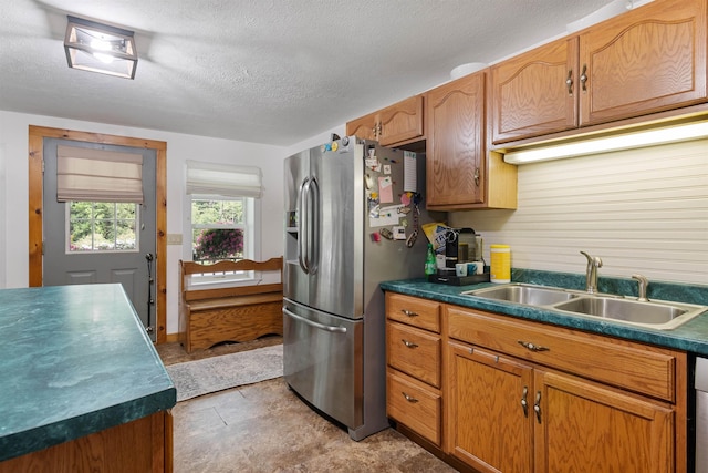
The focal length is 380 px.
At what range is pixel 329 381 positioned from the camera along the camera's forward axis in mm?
2357

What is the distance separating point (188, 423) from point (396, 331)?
4.70 feet

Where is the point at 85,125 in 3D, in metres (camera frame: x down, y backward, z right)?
(-1.06, -3.59, -2.57)

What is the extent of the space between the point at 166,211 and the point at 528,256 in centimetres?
350

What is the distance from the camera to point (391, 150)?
229 centimetres

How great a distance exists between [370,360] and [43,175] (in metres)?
3.39

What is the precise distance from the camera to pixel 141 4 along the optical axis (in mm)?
1733

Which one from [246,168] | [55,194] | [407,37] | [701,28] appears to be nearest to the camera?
[701,28]

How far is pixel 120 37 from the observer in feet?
6.28

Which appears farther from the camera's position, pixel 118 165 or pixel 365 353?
pixel 118 165

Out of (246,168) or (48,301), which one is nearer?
(48,301)

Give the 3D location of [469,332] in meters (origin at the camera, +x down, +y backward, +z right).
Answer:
(0.45, -1.77, 0.54)

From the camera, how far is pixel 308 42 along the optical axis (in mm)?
2107

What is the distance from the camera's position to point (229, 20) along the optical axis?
1879mm

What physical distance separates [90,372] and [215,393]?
2.23m

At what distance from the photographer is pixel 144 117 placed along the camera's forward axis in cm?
348

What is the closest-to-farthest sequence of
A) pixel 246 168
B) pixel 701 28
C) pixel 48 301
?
pixel 701 28
pixel 48 301
pixel 246 168

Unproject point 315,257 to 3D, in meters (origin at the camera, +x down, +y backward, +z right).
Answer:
(0.14, -2.44, -0.25)

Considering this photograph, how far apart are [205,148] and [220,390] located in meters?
2.62

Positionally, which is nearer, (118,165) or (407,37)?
(407,37)

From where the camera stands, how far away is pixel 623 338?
1.25 metres

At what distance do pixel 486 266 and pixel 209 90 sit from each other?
2.34m

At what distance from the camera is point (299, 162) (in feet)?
8.69
